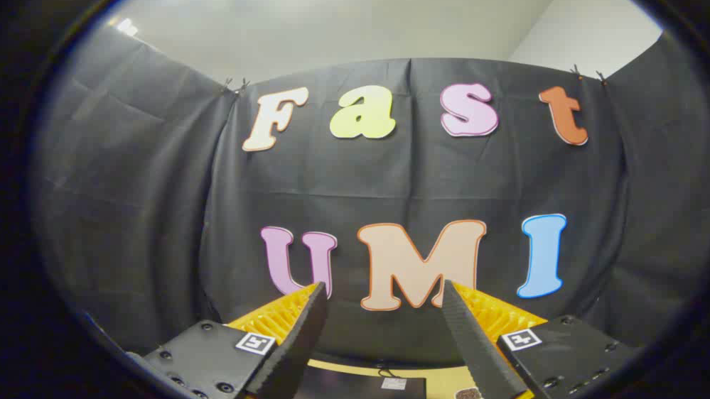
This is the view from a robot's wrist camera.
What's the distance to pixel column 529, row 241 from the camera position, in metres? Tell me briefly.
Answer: The estimated depth of pixel column 529, row 241 from the camera is 0.513 m.
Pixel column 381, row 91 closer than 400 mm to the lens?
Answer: No.
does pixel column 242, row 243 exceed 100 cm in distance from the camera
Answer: No.
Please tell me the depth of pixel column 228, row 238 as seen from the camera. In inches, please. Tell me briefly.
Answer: The estimated depth of pixel column 228, row 238 from the camera is 30.7 in.
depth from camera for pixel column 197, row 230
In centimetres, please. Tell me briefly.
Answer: Pixel column 197, row 230 appears at a camera distance of 79.3 cm.
